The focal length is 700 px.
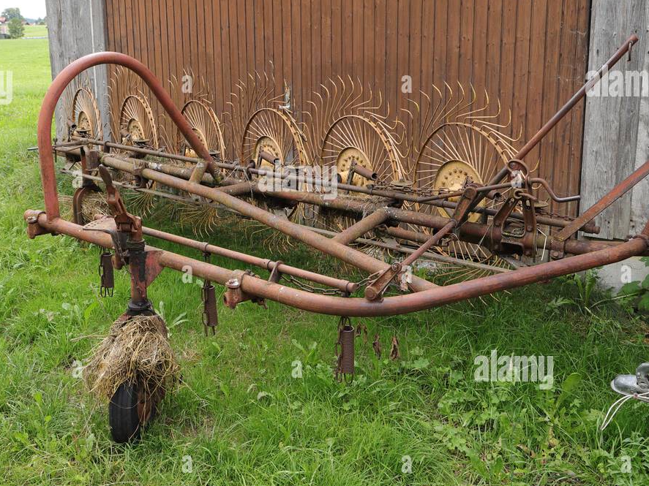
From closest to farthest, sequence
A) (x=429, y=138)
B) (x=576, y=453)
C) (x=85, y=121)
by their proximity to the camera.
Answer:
(x=576, y=453), (x=429, y=138), (x=85, y=121)

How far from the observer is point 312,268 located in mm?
5490

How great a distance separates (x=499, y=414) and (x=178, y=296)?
2.55 metres

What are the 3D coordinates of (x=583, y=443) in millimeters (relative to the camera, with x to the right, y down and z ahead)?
(1246, 967, 3469)

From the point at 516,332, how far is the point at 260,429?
1729 mm

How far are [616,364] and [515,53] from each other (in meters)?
2.29

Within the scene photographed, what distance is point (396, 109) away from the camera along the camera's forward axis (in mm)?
5779

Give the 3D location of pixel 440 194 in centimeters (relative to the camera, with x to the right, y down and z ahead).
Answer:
(62, -26, 380)

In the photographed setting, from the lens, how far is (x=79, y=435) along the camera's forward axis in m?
3.67

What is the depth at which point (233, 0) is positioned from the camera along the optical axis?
6787 millimetres

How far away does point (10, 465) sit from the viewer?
11.5ft

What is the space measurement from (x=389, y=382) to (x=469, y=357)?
58cm

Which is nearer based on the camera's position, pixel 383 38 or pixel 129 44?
pixel 383 38

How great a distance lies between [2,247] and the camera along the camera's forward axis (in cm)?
630

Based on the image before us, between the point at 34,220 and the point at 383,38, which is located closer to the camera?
the point at 34,220

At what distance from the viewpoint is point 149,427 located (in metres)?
3.63

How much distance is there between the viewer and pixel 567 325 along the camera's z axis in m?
4.50

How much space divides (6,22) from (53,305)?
6453cm

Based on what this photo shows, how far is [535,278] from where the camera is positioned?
305 cm

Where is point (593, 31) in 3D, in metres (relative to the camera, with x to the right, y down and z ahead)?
(1.77, -1.39, 4.63)

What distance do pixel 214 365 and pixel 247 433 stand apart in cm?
79

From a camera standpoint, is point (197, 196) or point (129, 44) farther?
point (129, 44)

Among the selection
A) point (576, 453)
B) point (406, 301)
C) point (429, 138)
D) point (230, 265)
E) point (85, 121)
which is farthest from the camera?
point (85, 121)
